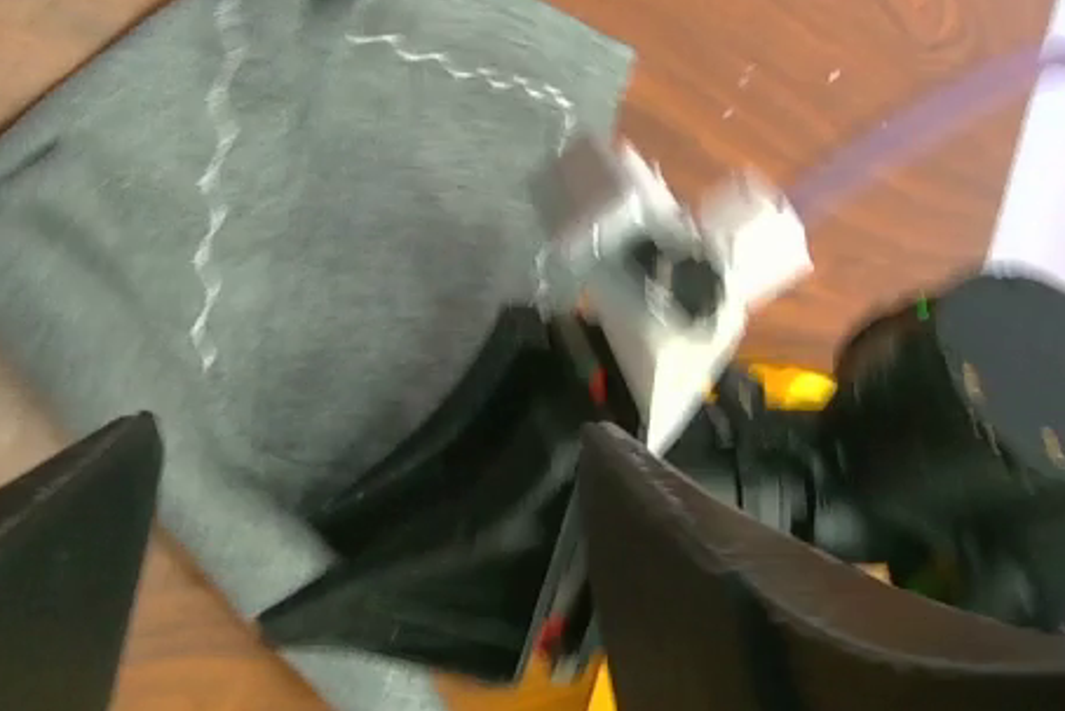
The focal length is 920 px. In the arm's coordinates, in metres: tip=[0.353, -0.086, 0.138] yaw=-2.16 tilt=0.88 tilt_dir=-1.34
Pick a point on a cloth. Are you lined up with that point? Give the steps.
Cloth: at (256, 233)
Where the gripper would land if lowered vertically: (83, 292)
Error right in the picture ≈ 0.057 m
Error up in the picture ≈ 0.008 m
Picture right, in the arm's axes = (cos(yaw), sin(yaw)) = (cos(-2.16), sin(-2.16)) = (-0.556, -0.831)
Picture up, in the arm's axes = (-sin(yaw), cos(yaw)) = (0.831, -0.556)
Move = error right × picture right + error up × picture up = 0.057 × (-0.556, -0.831) + 0.008 × (0.831, -0.556) = (-0.025, -0.052) m
New position = tip + move = (0.353, -0.086) + (-0.025, -0.052) = (0.328, -0.138) m
Distance to move = √((-0.025)² + (-0.052)²) = 0.058 m
Lined up (within 0.02 m)? 0.058 ≥ 0.02, so no
